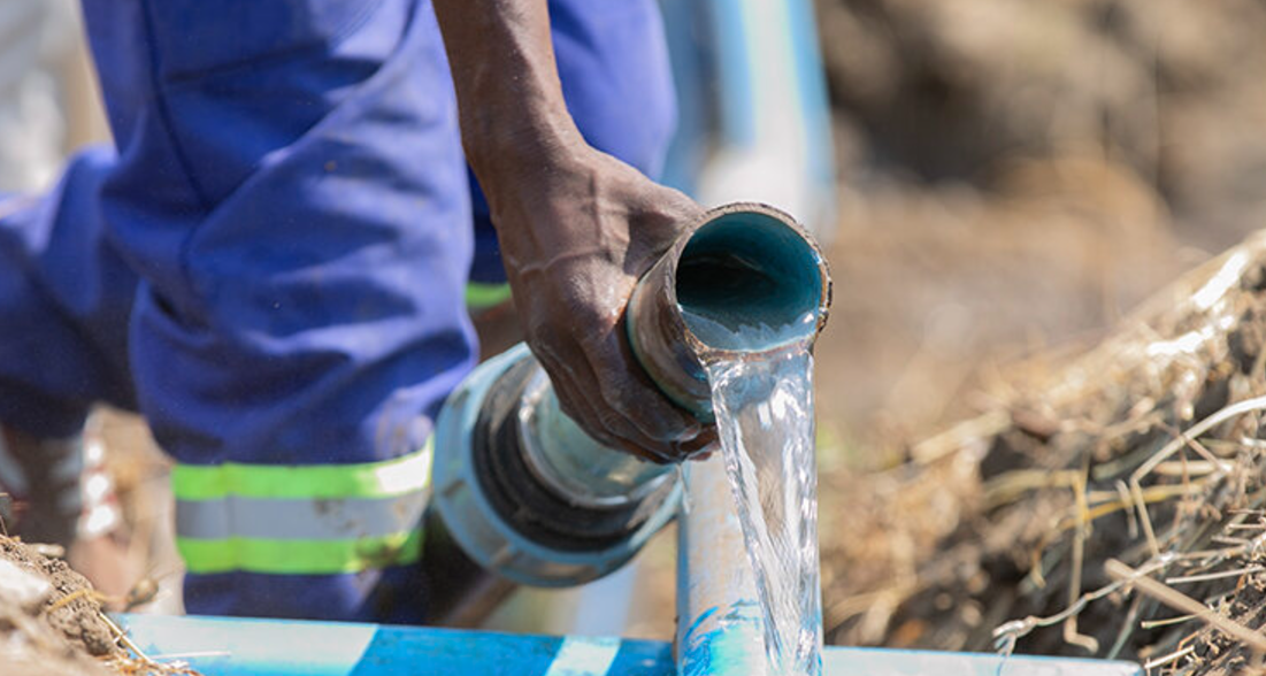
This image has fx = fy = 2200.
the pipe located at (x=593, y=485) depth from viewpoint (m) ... 1.31
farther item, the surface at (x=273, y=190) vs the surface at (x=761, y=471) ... surface at (x=273, y=190)
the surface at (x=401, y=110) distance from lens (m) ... 1.39
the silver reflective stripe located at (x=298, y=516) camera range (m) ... 1.36
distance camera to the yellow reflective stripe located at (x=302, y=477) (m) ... 1.36
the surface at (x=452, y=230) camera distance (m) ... 1.40
